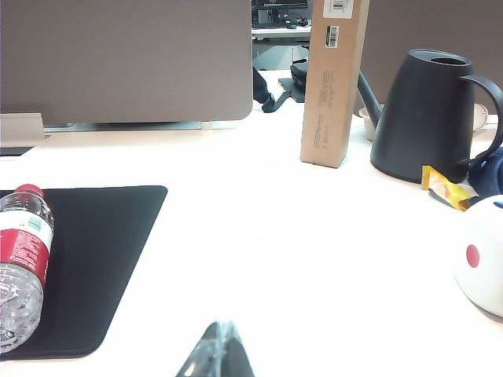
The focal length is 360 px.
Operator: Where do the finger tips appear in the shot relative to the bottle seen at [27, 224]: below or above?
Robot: The finger tips appear below the bottle seen at [27, 224] in the shot.
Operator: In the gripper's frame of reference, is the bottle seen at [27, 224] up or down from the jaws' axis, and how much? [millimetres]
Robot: Go 122 millimetres down.
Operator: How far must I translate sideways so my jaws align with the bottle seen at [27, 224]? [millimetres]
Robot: Probably 208 millimetres left.
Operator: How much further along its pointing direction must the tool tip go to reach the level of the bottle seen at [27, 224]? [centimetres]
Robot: 20.0 centimetres more.
